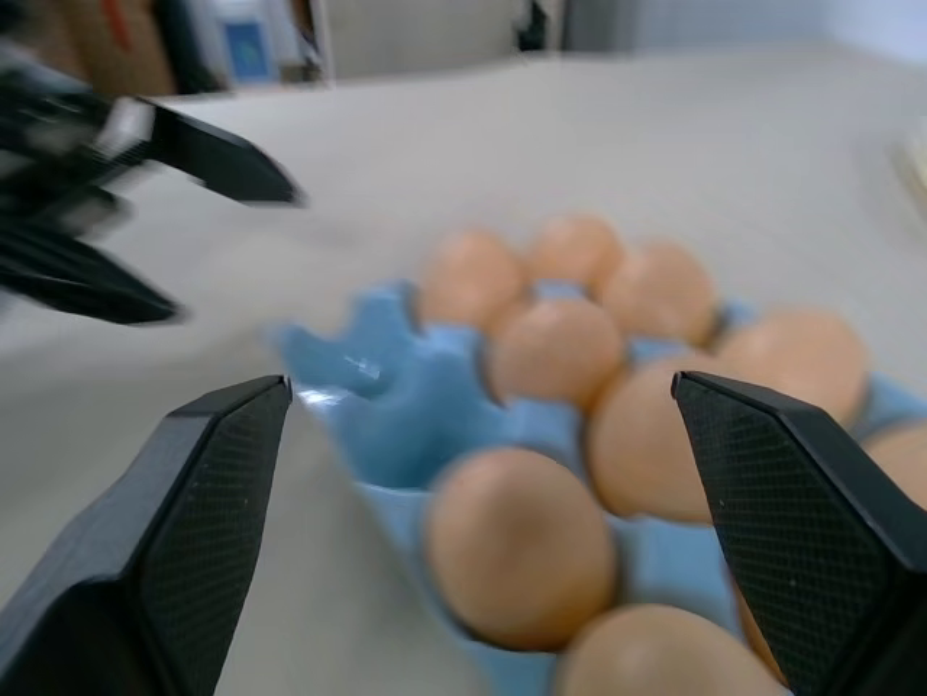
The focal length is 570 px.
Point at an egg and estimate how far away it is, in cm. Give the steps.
Pixel: (519, 547)
Endpoints: (450, 607), (585, 489)
Size in the image = √((585 − 450)² + (607 − 489)²) = 179 px
Physical size ≈ 3.9 cm
Distance = focal length × physical size ÷ size in the image = 570 × 3.9 ÷ 179 = 12.4 cm
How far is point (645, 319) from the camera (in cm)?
19.3
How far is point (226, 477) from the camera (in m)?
0.07
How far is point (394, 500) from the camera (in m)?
0.14
